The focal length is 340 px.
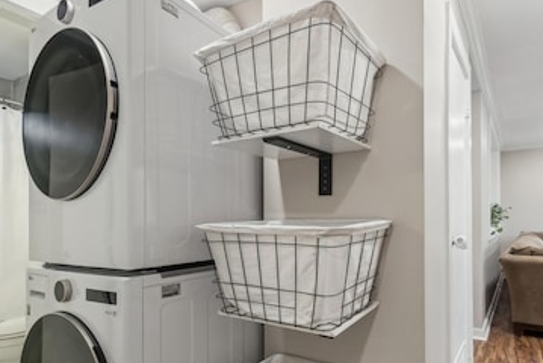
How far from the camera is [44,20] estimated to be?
1.39 m

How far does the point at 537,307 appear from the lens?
9.13ft

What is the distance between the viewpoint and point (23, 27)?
108 inches

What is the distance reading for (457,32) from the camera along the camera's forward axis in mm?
1736

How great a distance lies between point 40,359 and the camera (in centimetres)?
119

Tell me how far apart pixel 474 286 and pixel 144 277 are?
2.92 metres

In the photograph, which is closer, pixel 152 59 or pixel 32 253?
pixel 152 59

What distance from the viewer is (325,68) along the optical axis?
935mm

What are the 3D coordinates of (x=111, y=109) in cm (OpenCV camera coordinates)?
(-43, -19, 108)

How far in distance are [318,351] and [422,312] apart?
439 millimetres

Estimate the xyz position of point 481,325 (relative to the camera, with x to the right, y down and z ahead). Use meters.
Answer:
(1.98, 1.36, 2.81)

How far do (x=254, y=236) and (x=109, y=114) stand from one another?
534 mm

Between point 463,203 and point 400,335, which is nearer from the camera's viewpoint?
point 400,335

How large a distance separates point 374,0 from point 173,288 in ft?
3.93

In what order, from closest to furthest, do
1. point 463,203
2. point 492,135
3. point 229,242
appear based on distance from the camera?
point 229,242
point 463,203
point 492,135

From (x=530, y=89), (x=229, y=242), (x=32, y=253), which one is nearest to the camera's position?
(x=229, y=242)

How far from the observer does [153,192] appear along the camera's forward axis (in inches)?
43.1

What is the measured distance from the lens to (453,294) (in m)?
1.52

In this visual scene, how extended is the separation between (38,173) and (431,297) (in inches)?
56.7

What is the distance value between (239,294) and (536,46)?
2.91m

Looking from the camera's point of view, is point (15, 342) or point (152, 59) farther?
point (15, 342)

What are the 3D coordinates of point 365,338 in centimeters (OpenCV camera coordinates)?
(34, 56, 113)

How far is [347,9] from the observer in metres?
1.32
